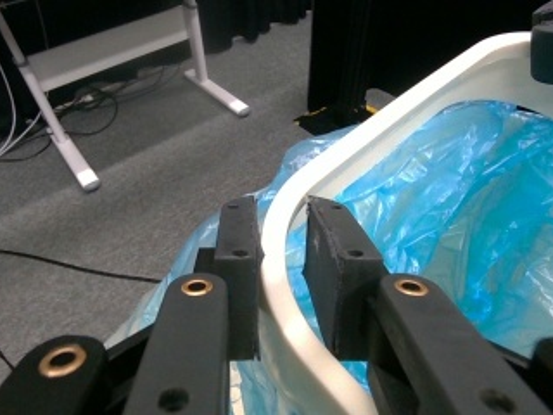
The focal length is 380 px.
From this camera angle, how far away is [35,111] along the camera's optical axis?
158.8cm

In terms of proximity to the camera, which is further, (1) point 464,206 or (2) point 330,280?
(1) point 464,206

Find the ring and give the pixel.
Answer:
(284, 284)

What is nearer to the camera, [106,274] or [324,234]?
[324,234]

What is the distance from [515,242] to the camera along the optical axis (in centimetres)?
18.1

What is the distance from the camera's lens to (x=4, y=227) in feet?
4.218

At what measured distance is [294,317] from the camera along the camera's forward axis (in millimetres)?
79

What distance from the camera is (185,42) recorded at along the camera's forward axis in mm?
1995

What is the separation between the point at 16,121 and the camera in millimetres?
1566

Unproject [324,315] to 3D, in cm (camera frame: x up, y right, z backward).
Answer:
(-2.4, 1.0, -8.4)

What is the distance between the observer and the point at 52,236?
4.158ft

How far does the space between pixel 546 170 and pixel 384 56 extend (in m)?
1.436

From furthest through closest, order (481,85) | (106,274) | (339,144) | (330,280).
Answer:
(106,274) > (481,85) > (339,144) > (330,280)

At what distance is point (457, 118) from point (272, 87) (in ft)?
5.951

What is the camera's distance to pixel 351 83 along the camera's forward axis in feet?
4.822

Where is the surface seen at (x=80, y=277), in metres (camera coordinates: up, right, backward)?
(-0.227, -0.637, -1.164)

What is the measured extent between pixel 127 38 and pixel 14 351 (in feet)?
4.189

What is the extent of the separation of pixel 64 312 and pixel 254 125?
41.83 inches
